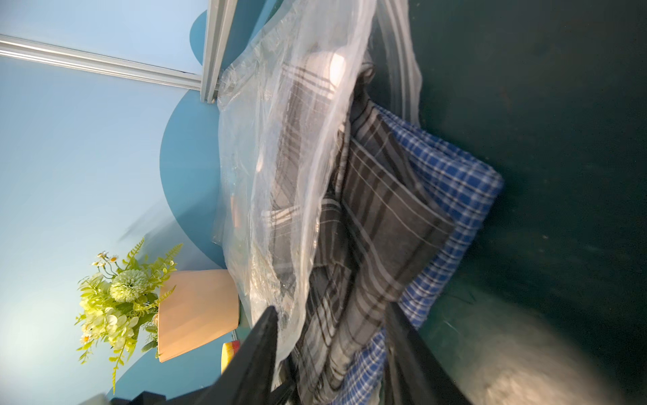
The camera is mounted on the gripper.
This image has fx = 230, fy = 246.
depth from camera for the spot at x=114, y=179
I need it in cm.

It's 62.2 cm away.

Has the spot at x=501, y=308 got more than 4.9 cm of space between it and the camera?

Yes.

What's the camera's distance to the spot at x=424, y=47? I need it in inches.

The depth is 4.9 in.

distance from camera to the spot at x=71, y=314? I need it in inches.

About 23.5 in from the camera.

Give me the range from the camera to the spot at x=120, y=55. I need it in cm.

Looks like 57.2 cm.

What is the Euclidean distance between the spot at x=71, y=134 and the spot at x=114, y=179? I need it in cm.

roughly 13.0 cm

